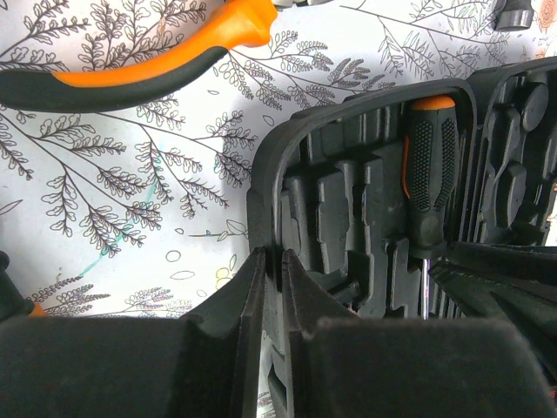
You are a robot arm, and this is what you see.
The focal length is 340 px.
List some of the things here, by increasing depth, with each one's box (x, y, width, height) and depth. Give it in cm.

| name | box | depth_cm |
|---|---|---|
| black and orange tool handle | [0, 0, 277, 112] | 11.6 |
| orange and black screwdriver | [402, 96, 56, 223] | 18.5 |

